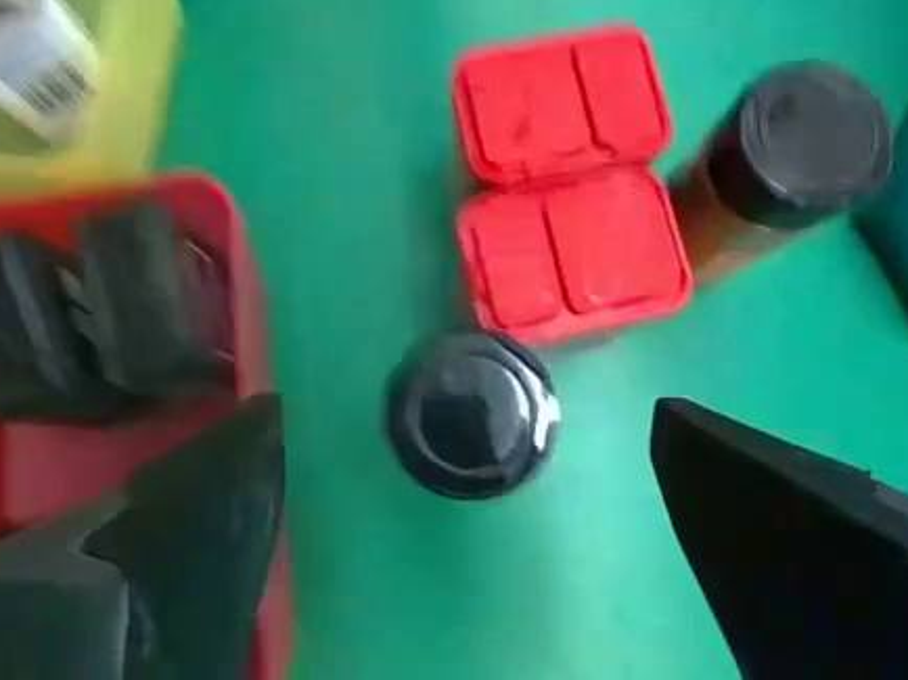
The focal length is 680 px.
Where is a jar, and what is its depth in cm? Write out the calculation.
Pixel: (789, 166)
Edges: (739, 100), (808, 227)
Size in pixels = √((808 − 739)² + (227 − 100)²) = 145 px
Physical size ≈ 4.1 cm
Depth = focal length × physical size ÷ size in pixels = 680 × 4.1 ÷ 145 = 19.2 cm
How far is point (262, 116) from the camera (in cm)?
30.8
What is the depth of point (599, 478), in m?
0.272
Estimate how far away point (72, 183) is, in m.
0.240
